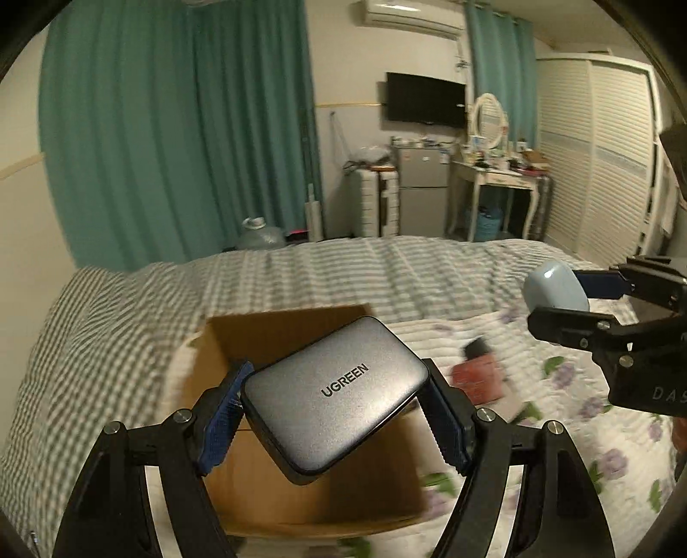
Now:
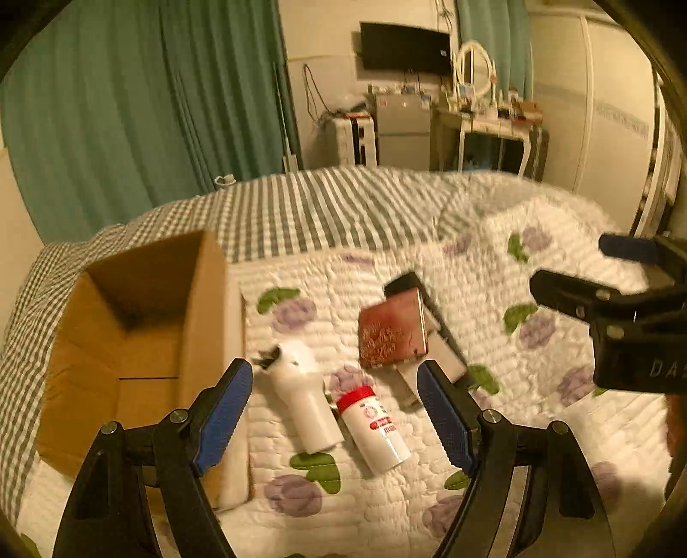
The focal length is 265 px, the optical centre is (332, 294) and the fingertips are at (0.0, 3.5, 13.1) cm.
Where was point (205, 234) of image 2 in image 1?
[364, 310]
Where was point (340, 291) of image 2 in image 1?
[433, 353]
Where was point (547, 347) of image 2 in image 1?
[571, 386]
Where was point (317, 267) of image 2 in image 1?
[414, 335]
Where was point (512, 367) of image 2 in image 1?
[548, 402]
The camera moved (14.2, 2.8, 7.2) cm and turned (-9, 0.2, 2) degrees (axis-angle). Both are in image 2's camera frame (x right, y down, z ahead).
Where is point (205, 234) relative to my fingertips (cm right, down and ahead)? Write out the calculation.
Same point in image 1: (364, 310)
Lens distortion: too large to triangulate
Depth by eye ≈ 20.3 cm
Right of the camera ≈ -10.8 cm
Down from the camera ≈ -5.1 cm
From the fingertips = (right, down, depth) - fingertips = (-10.8, -5.1, 20.3) - (0.0, 3.5, 13.1) = (-10.8, -8.6, 7.2) cm
Between the fingers? no
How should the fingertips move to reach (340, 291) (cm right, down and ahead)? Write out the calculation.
Same point in image 1: (433, 353)
Lens distortion: too large to triangulate
Depth by eye ≈ 29.7 cm
Right of the camera = (x - centre x) × depth / focal length = (340 - 332) × 29.7 / 265 = 0.9 cm
Down from the camera = (y - centre y) × depth / focal length = (291 - 294) × 29.7 / 265 = -0.3 cm
From the fingertips = (right, down, depth) - fingertips = (0.9, -0.3, 29.7) - (0.0, 3.5, 13.1) = (0.9, -3.8, 16.6) cm
Between the fingers? no
